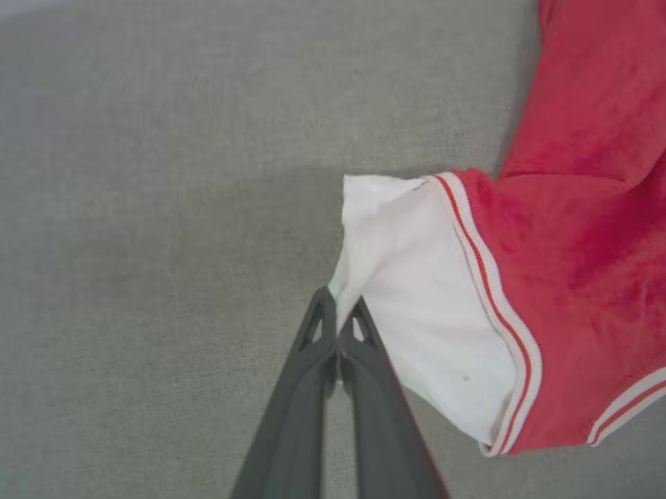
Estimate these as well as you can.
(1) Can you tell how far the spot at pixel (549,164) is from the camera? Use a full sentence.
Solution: The distance between the lens and the spot at pixel (549,164) is 21.1 cm.
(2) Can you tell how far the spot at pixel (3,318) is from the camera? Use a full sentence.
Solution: The distance between the lens and the spot at pixel (3,318) is 21.3 cm.
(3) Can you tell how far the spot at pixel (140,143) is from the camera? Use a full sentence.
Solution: The distance between the lens and the spot at pixel (140,143) is 22.7 cm.
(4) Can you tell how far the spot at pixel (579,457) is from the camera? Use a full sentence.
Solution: The distance between the lens and the spot at pixel (579,457) is 22.0 cm.
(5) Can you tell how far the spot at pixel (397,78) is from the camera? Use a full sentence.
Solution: The distance between the lens and the spot at pixel (397,78) is 23.8 cm.
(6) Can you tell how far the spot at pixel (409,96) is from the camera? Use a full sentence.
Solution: The distance between the lens and the spot at pixel (409,96) is 23.5 cm.
